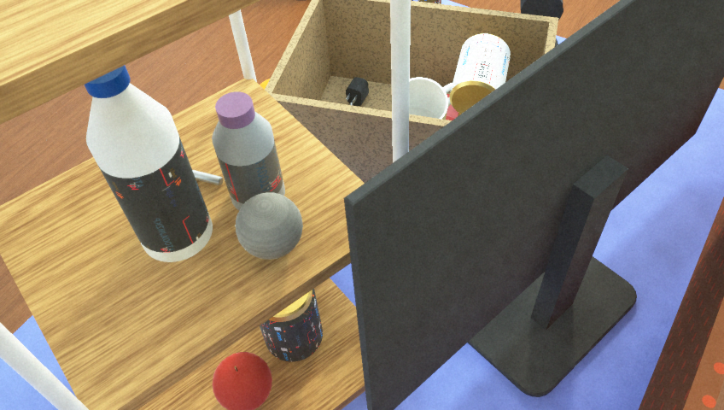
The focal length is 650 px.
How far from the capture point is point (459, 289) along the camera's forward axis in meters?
0.594

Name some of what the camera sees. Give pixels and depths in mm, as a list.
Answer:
- charger (357,91): 1094 mm
- bottle (147,168): 481 mm
- monitor (527,203): 584 mm

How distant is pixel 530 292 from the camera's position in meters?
0.873

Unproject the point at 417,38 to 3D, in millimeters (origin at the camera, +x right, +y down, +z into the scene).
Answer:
(91, -269, 1060)

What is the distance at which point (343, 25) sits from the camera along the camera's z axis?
3.538 feet

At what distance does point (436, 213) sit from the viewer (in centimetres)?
46.3

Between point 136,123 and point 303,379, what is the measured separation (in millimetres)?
447

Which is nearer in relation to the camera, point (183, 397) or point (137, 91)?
point (137, 91)

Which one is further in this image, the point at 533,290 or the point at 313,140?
the point at 533,290

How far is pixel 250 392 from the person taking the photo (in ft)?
2.433

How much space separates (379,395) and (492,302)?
16.3 cm

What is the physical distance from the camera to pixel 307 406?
2.571 feet

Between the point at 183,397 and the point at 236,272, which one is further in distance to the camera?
the point at 183,397

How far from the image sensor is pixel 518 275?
0.701 m

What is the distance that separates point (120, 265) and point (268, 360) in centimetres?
30.3

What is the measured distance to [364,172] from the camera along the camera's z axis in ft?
3.172

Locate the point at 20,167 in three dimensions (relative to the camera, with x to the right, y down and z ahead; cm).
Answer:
(-107.4, -11.7, 205.3)

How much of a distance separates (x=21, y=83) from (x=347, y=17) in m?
0.825
